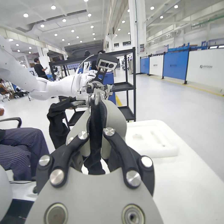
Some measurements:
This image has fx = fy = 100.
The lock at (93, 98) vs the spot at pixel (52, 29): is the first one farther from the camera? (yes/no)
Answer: no
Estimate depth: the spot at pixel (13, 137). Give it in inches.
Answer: 26.2 in
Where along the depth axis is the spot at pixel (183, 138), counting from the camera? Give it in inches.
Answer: 56.0 in
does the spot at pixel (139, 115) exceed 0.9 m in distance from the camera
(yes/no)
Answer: yes
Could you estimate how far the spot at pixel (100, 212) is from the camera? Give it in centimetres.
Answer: 4.8 cm
